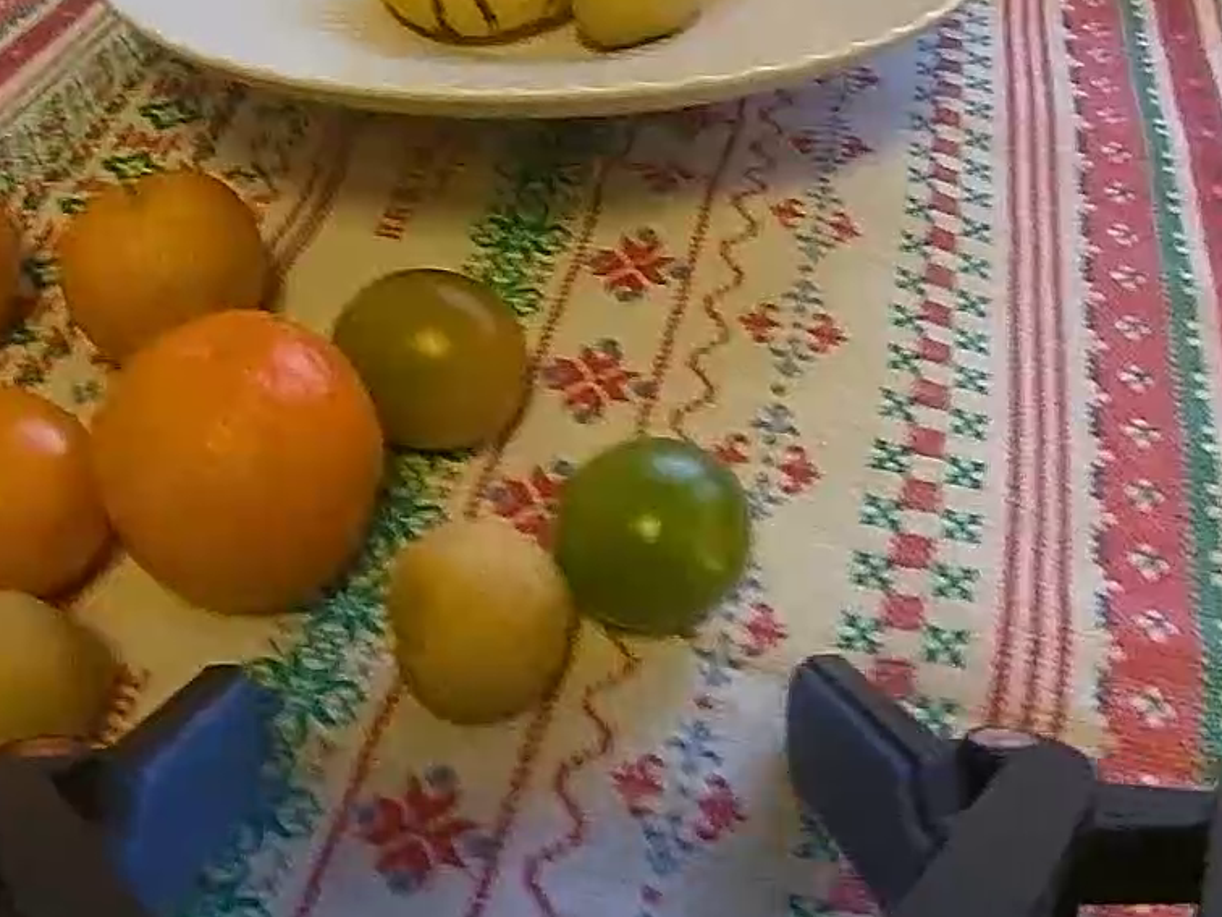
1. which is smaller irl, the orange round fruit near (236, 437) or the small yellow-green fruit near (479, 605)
The small yellow-green fruit.
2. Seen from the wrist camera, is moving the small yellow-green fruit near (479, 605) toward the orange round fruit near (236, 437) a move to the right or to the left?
Left.
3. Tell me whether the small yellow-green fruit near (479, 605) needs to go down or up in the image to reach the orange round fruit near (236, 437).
Up.
